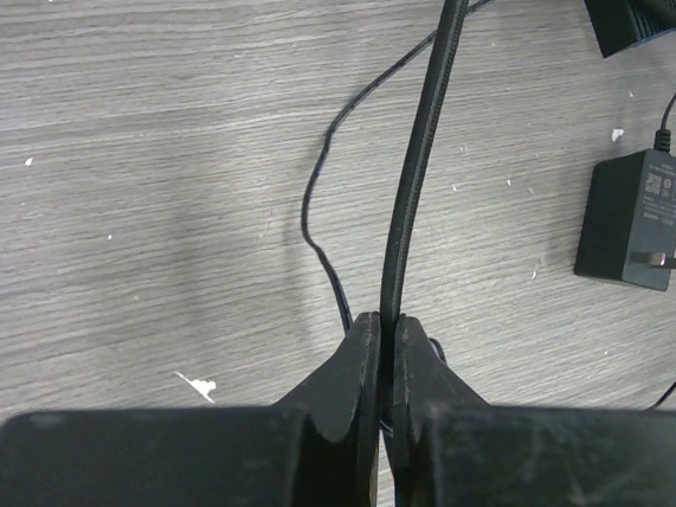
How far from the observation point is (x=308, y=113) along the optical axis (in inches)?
10.36

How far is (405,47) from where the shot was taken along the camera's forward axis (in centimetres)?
27.3

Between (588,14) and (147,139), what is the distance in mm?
260

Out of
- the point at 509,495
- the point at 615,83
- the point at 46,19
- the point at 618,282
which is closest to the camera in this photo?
the point at 509,495

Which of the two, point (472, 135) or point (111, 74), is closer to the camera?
point (111, 74)

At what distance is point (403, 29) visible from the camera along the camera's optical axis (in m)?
0.272

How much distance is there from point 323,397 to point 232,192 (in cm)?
18.6

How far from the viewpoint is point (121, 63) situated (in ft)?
0.807

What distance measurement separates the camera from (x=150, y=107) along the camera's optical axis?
0.816ft

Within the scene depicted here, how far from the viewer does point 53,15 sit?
24.0cm

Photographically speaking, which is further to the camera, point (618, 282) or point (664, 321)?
point (664, 321)

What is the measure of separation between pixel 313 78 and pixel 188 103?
0.062m

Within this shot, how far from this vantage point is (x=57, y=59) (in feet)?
0.790

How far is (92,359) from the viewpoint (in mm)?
245

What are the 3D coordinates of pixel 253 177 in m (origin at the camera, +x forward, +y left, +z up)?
(0.258, 0.040, 0.037)

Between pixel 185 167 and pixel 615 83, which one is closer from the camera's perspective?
pixel 185 167

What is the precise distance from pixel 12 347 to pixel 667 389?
1.212ft

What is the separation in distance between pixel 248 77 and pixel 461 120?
115 mm

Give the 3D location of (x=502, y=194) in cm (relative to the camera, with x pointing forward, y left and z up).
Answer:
(28.6, -9.5, 3.4)

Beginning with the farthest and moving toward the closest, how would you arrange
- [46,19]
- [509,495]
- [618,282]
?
[618,282] > [46,19] > [509,495]

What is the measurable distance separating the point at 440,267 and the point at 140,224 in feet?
0.501

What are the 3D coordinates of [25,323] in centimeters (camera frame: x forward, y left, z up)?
(24.0, 13.7, -3.1)

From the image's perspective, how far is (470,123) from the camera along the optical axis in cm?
28.1
